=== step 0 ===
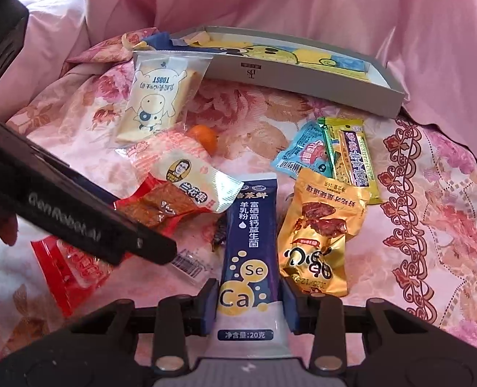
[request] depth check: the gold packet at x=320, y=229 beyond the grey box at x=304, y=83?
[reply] No
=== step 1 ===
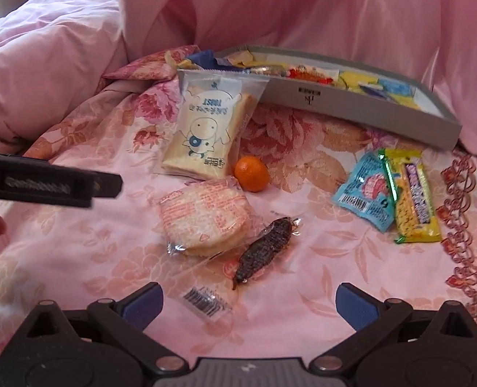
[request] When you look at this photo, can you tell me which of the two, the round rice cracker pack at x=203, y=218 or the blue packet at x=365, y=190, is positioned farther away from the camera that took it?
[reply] The blue packet
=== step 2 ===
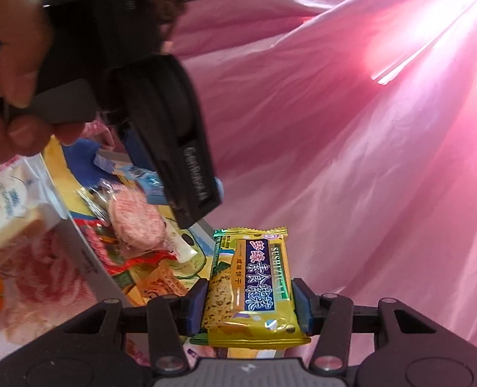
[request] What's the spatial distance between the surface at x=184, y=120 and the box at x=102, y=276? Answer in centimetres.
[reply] 14.5 centimetres
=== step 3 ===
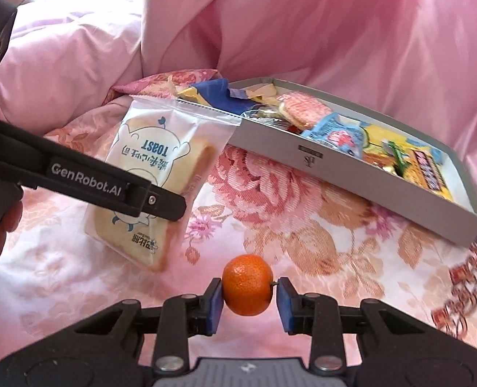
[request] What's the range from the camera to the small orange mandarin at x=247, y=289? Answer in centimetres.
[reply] 12.3 centimetres
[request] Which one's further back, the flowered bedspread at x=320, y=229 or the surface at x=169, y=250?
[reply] The flowered bedspread at x=320, y=229
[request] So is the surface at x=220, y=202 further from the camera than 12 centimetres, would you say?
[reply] Yes
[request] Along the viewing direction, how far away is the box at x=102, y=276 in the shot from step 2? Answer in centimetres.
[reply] 18.2 centimetres
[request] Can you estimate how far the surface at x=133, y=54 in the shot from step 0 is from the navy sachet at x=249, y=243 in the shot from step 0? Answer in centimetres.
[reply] 30.3 centimetres
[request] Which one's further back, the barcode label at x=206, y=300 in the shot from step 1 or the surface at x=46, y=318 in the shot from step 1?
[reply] The barcode label at x=206, y=300 in the shot from step 1
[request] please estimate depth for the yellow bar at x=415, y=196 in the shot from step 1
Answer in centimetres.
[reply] 23.1 centimetres
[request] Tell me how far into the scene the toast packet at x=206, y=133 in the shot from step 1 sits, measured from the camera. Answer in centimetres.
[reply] 27.8 centimetres
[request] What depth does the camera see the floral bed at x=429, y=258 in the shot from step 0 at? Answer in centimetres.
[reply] 20.4 centimetres
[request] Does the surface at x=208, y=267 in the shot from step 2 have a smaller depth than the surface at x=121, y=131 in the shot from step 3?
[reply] No
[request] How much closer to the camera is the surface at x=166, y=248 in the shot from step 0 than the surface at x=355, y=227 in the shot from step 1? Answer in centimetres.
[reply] 8.1 centimetres
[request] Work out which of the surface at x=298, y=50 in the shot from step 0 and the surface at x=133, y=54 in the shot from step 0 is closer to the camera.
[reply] The surface at x=133, y=54 in the shot from step 0
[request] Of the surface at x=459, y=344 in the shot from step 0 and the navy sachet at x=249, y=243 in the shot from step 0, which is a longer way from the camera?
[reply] The navy sachet at x=249, y=243 in the shot from step 0
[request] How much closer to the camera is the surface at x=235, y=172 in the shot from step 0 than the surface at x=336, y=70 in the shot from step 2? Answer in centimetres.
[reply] 22.0 centimetres
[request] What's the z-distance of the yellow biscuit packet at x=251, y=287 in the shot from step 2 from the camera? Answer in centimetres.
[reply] 12.4 centimetres
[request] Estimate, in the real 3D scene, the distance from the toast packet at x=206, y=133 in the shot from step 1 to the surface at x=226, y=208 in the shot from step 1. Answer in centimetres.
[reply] 10.4 centimetres
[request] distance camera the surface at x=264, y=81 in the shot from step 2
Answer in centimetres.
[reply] 44.2 centimetres
